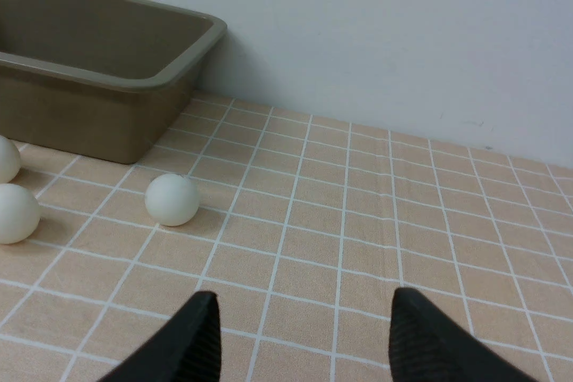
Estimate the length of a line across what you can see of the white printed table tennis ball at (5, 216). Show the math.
Physical size: about 3.9 cm
Edges: (5, 183), (5, 243)
Size in the image = 243 - 183 = 60 px
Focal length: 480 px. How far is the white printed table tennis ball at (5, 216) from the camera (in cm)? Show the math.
Distance = focal length * physical size / size in the image = 480 * 3.9 / 60 = 31.2 cm
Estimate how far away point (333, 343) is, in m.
0.31
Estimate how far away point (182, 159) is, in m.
0.45
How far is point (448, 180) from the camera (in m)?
0.51
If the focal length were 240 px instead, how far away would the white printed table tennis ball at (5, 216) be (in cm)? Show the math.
Distance = focal length * physical size / size in the image = 240 * 3.9 / 60 = 15.6 cm
